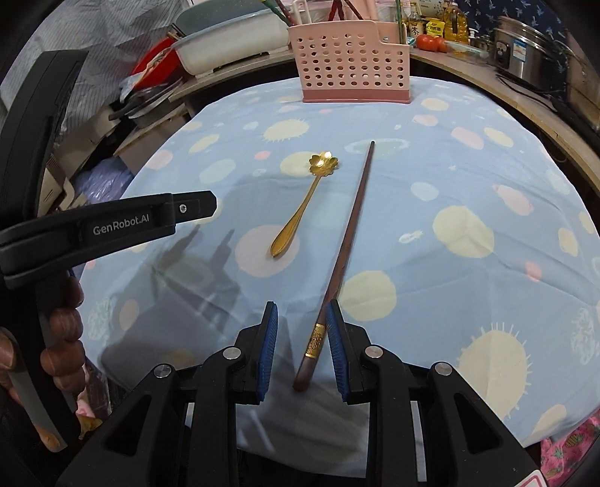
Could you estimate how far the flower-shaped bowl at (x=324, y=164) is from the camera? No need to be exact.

205 millimeters

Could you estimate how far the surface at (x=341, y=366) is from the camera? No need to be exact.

77 millimeters

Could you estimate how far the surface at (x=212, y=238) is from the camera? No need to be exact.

190 millimeters

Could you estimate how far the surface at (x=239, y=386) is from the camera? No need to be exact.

65 millimeters

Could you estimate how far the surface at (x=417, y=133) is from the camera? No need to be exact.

233 millimeters

